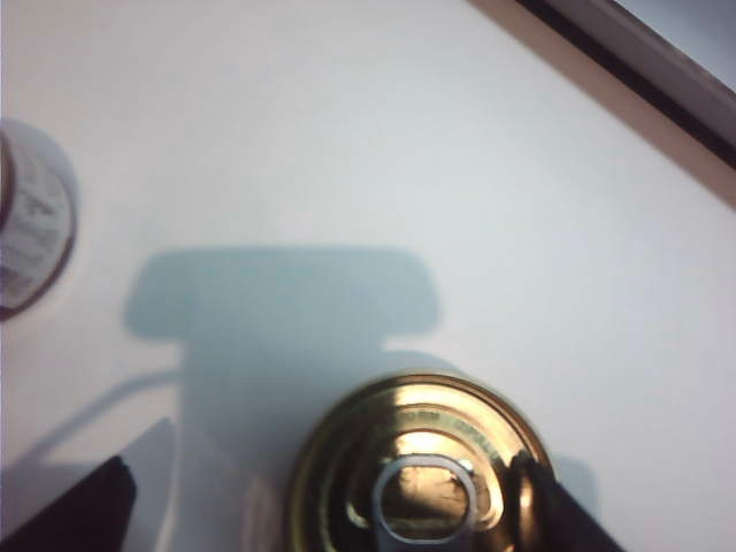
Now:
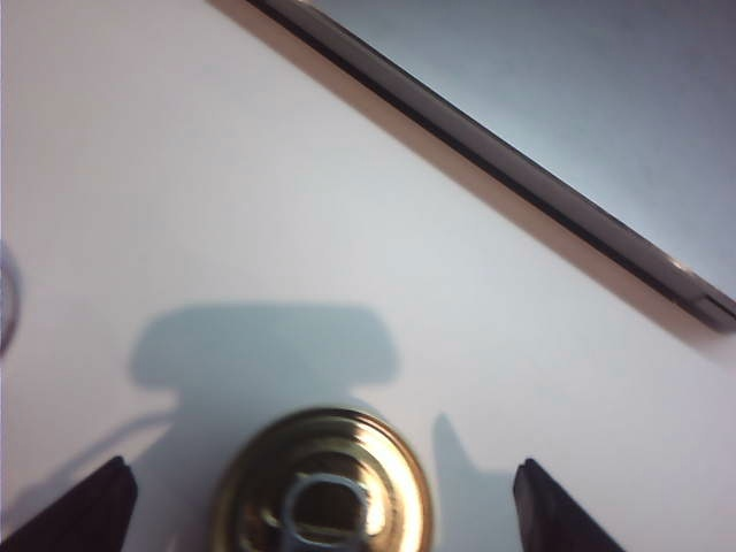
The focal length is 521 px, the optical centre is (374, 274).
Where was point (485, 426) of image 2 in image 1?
[617, 392]
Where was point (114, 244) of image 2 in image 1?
[183, 155]
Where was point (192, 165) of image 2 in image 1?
[272, 64]
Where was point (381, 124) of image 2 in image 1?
[497, 22]
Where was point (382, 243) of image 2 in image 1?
[496, 167]
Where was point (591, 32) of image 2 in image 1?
out of view
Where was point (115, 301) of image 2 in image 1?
[185, 222]
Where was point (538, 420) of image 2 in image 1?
[681, 389]
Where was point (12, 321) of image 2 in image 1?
[69, 238]
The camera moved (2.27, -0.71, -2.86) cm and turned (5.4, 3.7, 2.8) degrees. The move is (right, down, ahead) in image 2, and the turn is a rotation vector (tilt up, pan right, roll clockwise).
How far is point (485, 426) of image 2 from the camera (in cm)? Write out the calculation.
In image 1: (617, 392)
Lens distortion: small
With the camera's turn undone = (617, 392) rotated by (-5.4, -3.7, -2.8) degrees = (589, 429)
Parallax in x = 589 − 485 = 104 px
Pixels from centre = 589 − 374 = 215 px
Depth = (focal length × move right − pixels from centre × move ahead) / parallax = (521 × 2.27 − 215 × (-2.86)) / 104 = (1182.67 − (-614.9)) / 104 = 1797.57 / 104 = 17.3 cm
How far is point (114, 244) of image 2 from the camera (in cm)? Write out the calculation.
In image 1: (183, 155)
Lens distortion: small
With the camera's turn undone = (183, 155) rotated by (-5.4, -3.7, -2.8) degrees = (143, 214)
Parallax in y = 214 − 244 = -30 px
Pixels from centre = 214 − 274 = -60 px
Depth = (focal length × move down − pixels from centre × move ahead) / parallax = (521 × (-0.71) − (-60) × (-2.86)) / (-30) = (-369.91 − 171.6) / (-30) = -541.51 / (-30) = 18.1 cm
